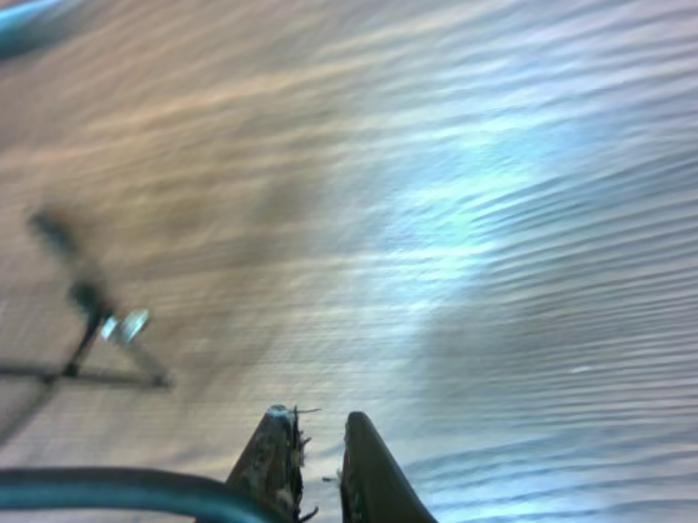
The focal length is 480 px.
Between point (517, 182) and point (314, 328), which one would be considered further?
point (314, 328)

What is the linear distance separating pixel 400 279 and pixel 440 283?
16 millimetres

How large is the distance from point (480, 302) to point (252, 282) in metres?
0.096

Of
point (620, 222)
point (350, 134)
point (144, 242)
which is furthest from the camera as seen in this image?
point (144, 242)

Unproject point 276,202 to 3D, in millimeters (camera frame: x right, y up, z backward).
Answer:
(-31, 26, -207)

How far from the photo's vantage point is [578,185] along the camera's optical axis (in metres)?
0.174

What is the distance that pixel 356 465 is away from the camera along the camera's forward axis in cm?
7.0

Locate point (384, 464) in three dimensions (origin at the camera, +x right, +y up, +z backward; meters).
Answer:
(0.005, -0.030, -0.071)

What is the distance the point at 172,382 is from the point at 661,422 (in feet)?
0.650

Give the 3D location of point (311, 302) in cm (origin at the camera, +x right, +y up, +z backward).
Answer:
(-1.6, -1.7, -20.3)

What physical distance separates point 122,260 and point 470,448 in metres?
0.178

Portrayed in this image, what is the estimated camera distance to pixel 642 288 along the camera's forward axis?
0.553ft

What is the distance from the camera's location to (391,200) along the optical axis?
0.632 feet

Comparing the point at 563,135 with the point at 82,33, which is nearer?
the point at 563,135

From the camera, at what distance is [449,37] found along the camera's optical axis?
0.607 feet

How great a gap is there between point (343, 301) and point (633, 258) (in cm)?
10.7

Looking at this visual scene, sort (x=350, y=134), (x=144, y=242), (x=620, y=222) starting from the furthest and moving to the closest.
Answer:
1. (x=144, y=242)
2. (x=350, y=134)
3. (x=620, y=222)

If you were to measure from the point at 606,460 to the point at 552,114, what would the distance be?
0.410 feet

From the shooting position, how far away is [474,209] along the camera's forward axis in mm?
184

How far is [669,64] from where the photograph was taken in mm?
165

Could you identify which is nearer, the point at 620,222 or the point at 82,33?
the point at 620,222

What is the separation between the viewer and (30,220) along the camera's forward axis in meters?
0.247

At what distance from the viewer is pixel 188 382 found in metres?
0.221
